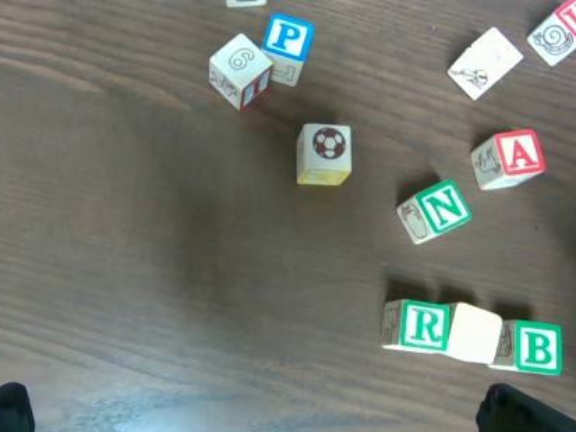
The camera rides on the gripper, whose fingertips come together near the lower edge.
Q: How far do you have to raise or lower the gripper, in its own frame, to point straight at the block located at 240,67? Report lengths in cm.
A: up 5.1 cm
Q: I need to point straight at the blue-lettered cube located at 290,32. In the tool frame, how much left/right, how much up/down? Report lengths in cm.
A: right 2.6 cm; up 7.1 cm
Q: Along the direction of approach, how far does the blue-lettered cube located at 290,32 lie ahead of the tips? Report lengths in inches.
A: 10.2 in
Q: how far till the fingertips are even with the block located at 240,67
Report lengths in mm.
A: 240 mm
